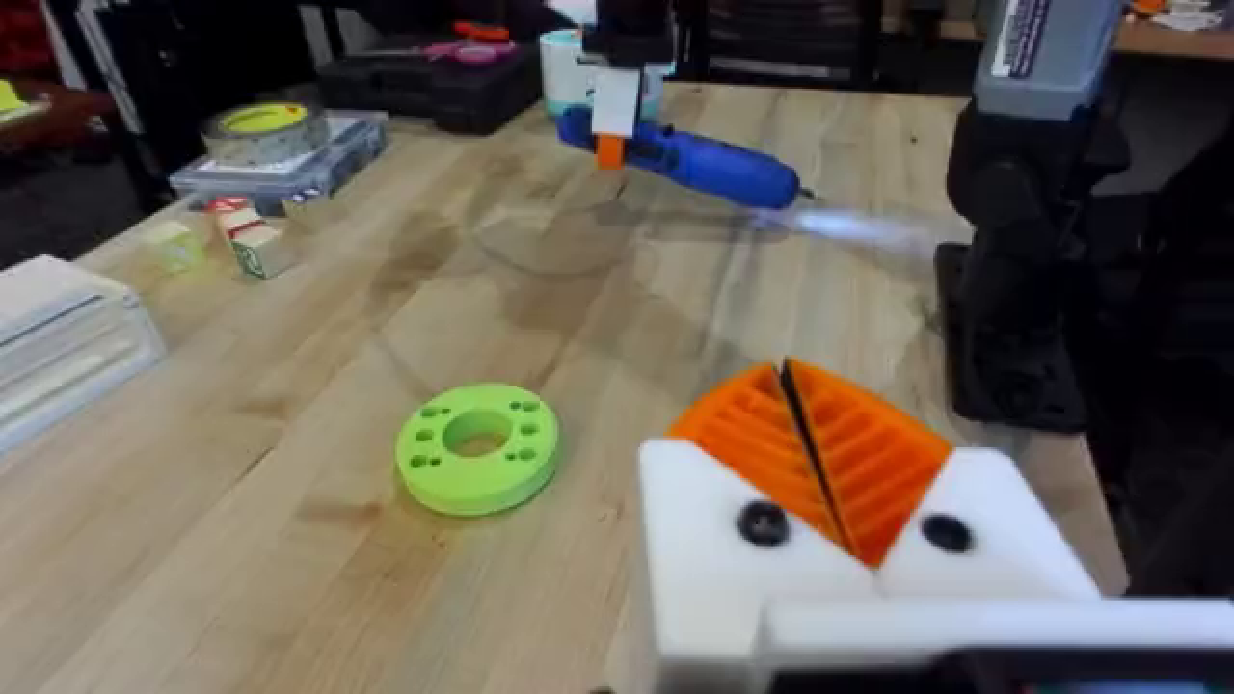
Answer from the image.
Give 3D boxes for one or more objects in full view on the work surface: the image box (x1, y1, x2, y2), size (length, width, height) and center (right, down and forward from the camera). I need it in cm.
- green plastic disc: [395, 384, 559, 517], [8.3, 8.0, 2.1], [-7.5, 5.9, 38.3] cm

